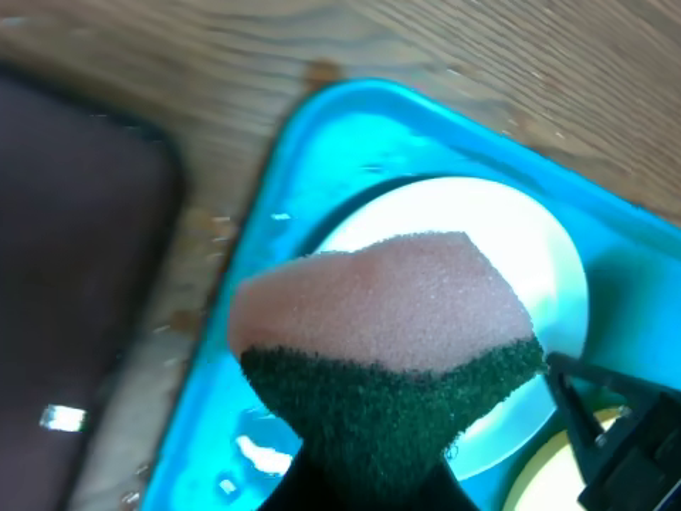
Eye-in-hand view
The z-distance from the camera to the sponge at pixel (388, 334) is 0.071 meters.
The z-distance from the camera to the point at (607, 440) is 0.232 meters.
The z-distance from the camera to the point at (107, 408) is 0.254 meters.
